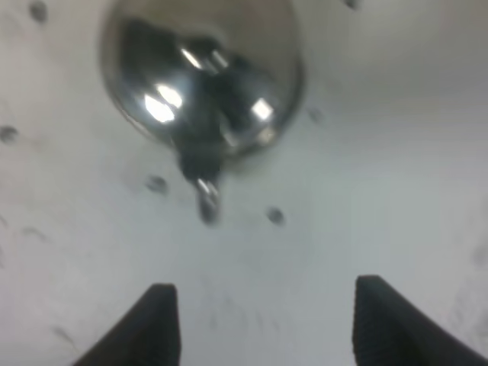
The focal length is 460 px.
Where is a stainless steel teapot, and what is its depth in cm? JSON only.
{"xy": [203, 74], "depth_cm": 26.4}
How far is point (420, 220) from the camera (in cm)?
27.3
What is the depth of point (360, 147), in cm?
27.0
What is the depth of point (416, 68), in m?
0.266
